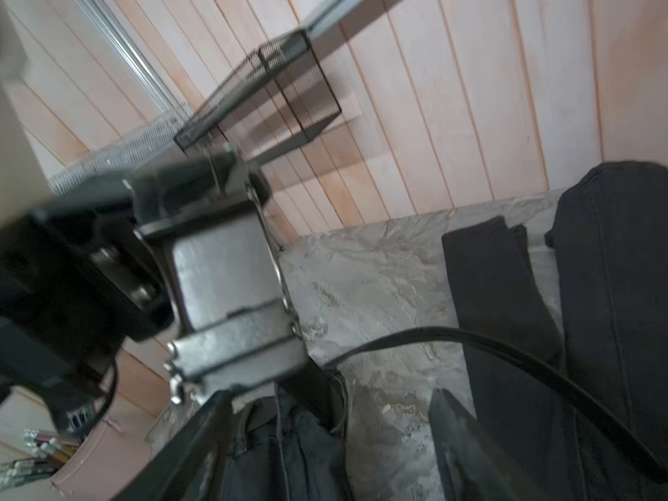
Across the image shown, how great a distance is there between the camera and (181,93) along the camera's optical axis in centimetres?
69.9

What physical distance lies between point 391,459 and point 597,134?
0.47 meters

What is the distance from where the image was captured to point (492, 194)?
50.1 cm

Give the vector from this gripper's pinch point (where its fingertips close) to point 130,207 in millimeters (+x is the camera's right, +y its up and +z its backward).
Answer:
(-81, 65, -14)

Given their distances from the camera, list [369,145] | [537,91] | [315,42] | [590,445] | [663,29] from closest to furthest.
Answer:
1. [590,445]
2. [663,29]
3. [537,91]
4. [315,42]
5. [369,145]

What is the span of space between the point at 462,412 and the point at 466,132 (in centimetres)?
47.4

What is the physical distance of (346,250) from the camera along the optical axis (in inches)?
26.84

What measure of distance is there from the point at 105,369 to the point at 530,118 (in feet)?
1.73

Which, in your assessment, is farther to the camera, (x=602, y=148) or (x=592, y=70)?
(x=602, y=148)

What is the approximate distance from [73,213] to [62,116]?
0.70 metres

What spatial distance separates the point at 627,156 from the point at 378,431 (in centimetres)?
46.9

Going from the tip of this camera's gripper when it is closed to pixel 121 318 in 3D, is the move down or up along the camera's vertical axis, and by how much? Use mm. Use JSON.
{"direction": "up", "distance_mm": 22}

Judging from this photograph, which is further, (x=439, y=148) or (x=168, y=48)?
(x=168, y=48)

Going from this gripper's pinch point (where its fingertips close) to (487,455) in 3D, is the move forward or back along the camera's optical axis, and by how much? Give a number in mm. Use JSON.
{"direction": "back", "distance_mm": 28}

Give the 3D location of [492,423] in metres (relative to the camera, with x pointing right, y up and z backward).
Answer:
(0.154, -0.157, -0.273)

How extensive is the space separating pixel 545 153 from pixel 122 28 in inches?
35.04

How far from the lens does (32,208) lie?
0.10m

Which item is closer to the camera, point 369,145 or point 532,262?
point 532,262

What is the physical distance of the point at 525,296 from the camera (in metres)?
0.34

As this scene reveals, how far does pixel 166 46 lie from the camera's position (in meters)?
0.62

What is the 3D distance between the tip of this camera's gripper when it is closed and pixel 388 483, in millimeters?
270

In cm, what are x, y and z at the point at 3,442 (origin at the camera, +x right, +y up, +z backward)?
(-59.8, -32.5, -50.8)

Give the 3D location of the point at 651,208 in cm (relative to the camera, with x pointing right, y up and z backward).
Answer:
(34.3, 4.2, -30.2)

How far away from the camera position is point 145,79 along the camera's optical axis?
666 mm

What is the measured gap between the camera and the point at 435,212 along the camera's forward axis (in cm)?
58.4

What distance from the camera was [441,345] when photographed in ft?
1.21

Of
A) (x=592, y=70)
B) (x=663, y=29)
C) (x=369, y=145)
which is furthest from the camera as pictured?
(x=369, y=145)
